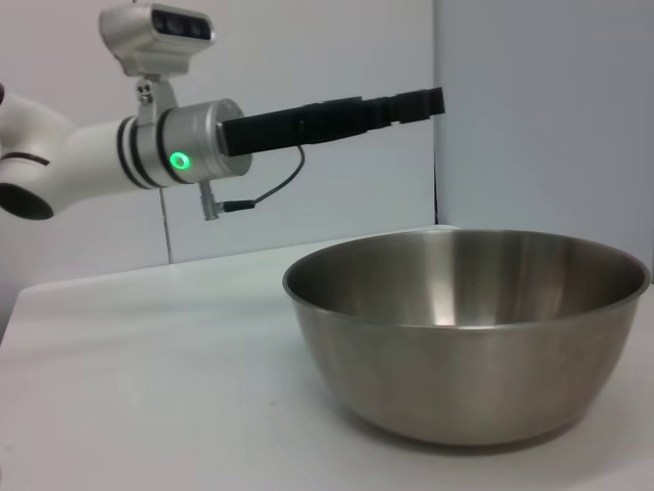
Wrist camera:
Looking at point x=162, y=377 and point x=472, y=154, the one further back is point x=472, y=154.
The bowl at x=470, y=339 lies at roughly 32.5 cm from the camera.
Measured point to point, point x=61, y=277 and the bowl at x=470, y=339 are 63.6 cm apart.
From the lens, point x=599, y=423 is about 39.7 cm away.
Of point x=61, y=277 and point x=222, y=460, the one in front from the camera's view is point x=222, y=460.
